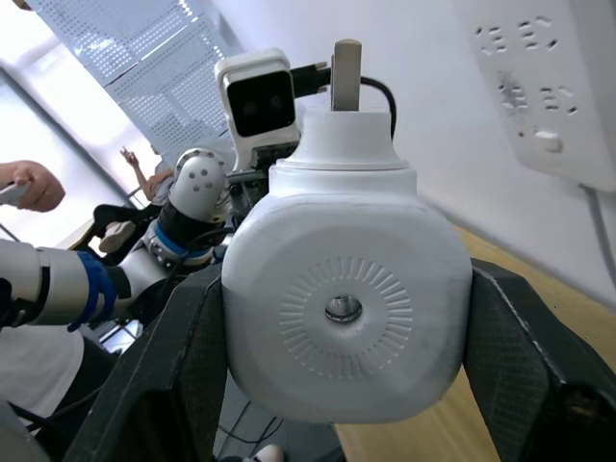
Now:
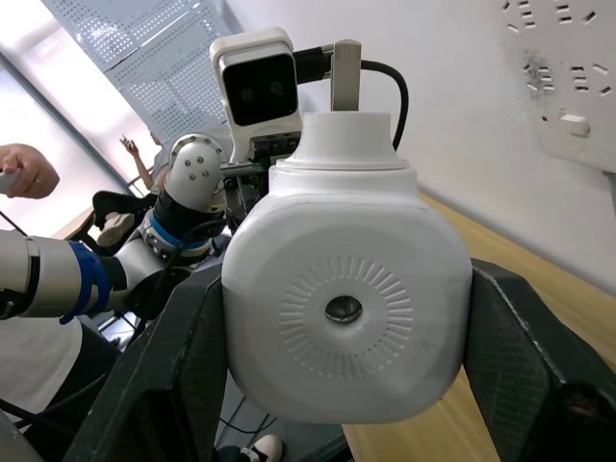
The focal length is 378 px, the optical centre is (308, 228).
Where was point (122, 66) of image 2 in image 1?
[122, 81]
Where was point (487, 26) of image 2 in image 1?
[467, 46]
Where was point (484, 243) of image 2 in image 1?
[475, 252]
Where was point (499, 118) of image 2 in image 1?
[482, 132]
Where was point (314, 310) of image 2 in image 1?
moved
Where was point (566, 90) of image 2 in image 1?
[538, 109]
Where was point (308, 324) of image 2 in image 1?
moved
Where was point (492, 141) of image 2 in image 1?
[478, 154]
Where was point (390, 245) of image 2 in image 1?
moved
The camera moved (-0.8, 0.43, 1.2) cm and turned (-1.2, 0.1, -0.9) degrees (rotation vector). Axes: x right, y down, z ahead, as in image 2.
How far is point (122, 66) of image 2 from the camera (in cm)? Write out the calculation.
Match in image 1: (122, 81)
Lens distortion: small
Corrected for the turn = (122, 81) rotated by (1.2, -0.1, 0.9) degrees = (122, 69)
Parallax in y = 69 - 66 = 3 px, too small to triangulate
Depth ≈ 136.0 cm
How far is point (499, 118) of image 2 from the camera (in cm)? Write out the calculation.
Match in image 1: (482, 132)
Lens distortion: small
Corrected for the turn = (482, 132) rotated by (1.2, -0.1, 0.9) degrees = (484, 126)
Parallax in x = 484 - 499 = -15 px
Pixels from centre = 484 - 308 = 176 px
Depth = (focal length × move right - pixels from centre × move ahead) / parallax = (378 × (-0.8) - 176 × 1.2) / (-15) = (-302.4 - 211.2) / (-15) = -513.6 / (-15) = 34.2 cm
